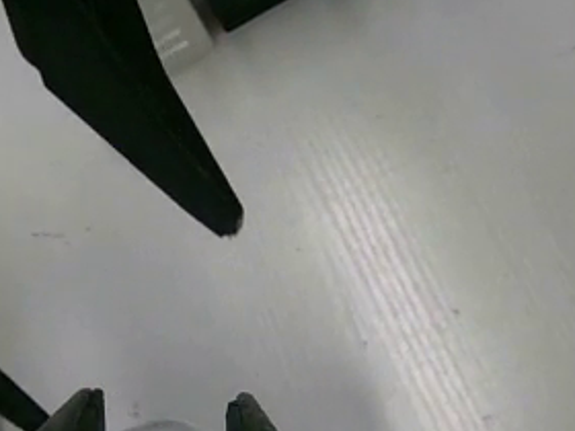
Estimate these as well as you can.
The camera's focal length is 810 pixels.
**Question:** I'd like the distance from the camera to the surface at 233,278. Roughly is fine.
**Answer:** The surface at 233,278 appears at a camera distance of 450 millimeters.

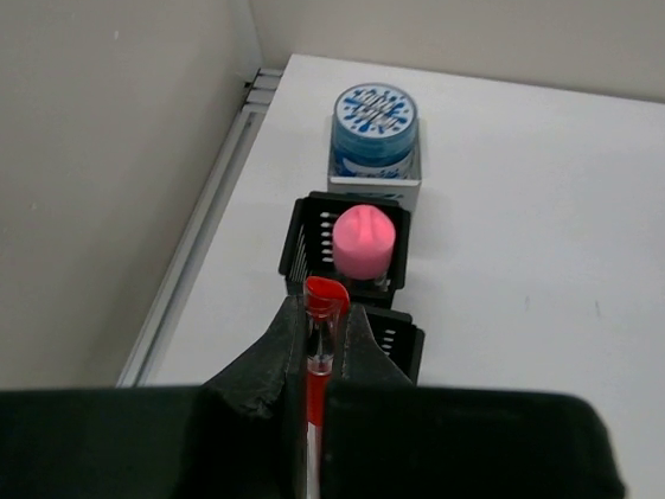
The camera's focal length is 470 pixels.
**Question:** I'd like the distance from the camera to the surface at 140,256. Roughly is fine.
**Answer:** The surface at 140,256 appears at a camera distance of 429 millimeters.

